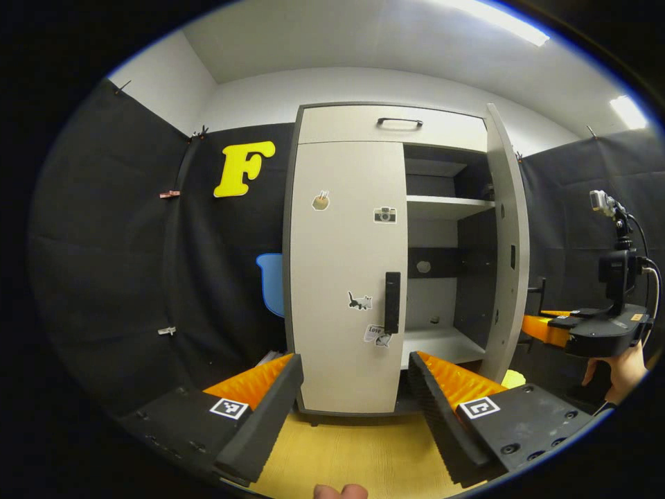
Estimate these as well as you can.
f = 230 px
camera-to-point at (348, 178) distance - 47.7 cm
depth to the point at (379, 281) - 46.1 cm
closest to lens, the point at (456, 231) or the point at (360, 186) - the point at (360, 186)
